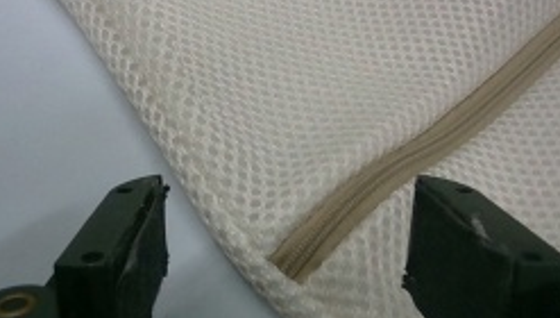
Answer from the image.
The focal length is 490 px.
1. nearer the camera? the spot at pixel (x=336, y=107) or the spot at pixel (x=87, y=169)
The spot at pixel (x=87, y=169) is closer to the camera.
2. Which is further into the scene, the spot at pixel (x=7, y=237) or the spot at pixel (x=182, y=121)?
The spot at pixel (x=182, y=121) is the more distant one.
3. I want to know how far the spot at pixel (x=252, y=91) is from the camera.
The camera is 6.4 inches from the spot at pixel (x=252, y=91).
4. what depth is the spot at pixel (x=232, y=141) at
I'd estimate 5.8 inches.
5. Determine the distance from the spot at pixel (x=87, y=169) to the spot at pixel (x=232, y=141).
It's about 1.7 inches.
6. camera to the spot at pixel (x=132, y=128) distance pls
The spot at pixel (x=132, y=128) sits about 5.8 inches away.
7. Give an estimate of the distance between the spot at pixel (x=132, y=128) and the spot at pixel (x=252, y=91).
Around 1.6 inches, point to point.
